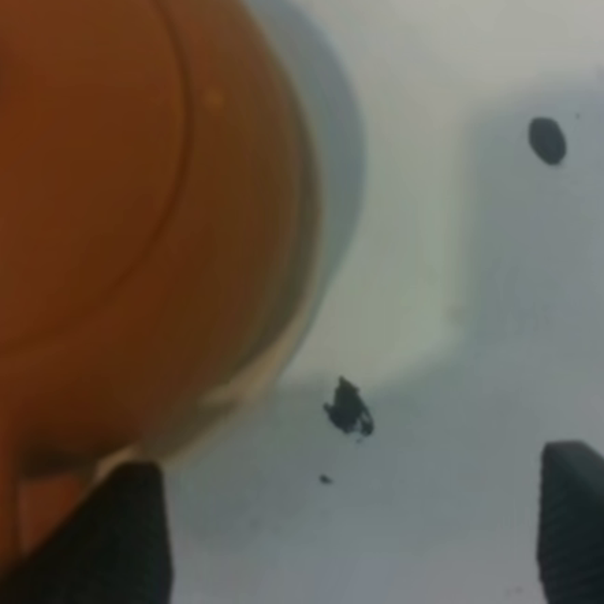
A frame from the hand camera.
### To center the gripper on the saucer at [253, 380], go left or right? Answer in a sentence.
With the gripper as reference, the saucer at [253, 380] sits to the left.

